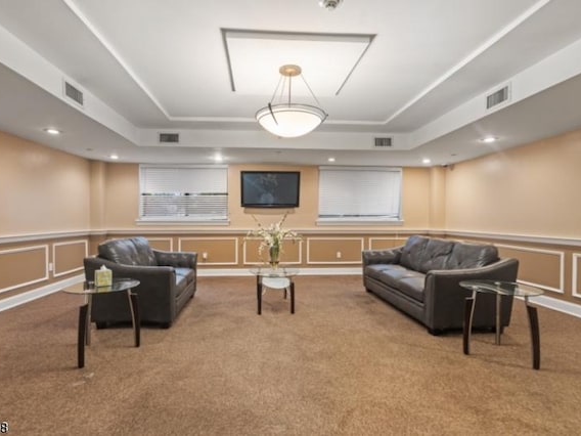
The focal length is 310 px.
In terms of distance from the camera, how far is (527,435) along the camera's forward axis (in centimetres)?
185

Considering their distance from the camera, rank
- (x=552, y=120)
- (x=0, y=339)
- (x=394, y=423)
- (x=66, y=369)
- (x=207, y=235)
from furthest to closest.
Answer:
(x=207, y=235) > (x=552, y=120) > (x=0, y=339) > (x=66, y=369) > (x=394, y=423)

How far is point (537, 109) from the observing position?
3.28 metres

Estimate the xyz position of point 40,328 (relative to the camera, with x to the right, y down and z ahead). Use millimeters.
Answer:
(-2744, 1205, 3318)

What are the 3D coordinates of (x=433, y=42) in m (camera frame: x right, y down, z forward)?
(1.18, -1.45, 2.62)

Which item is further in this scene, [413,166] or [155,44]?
[413,166]

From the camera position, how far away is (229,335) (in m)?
3.22

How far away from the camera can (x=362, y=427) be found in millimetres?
1880

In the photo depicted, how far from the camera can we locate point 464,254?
3857 millimetres

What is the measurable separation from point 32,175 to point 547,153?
7.45 m

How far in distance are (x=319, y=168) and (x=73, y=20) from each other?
16.4ft

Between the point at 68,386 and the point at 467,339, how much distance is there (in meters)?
3.29

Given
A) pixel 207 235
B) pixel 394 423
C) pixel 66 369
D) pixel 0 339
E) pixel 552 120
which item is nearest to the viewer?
pixel 394 423

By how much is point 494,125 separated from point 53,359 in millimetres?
5199

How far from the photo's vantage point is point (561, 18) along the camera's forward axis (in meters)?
2.25

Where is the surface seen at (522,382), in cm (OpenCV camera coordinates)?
(174, 123, 241)

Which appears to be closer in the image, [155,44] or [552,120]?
[155,44]

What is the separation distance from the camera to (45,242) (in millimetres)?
4693

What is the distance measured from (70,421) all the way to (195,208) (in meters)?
4.80

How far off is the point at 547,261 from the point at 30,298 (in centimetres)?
735

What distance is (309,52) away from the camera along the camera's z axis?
2772 mm

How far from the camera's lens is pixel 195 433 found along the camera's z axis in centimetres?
179

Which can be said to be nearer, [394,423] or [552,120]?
[394,423]
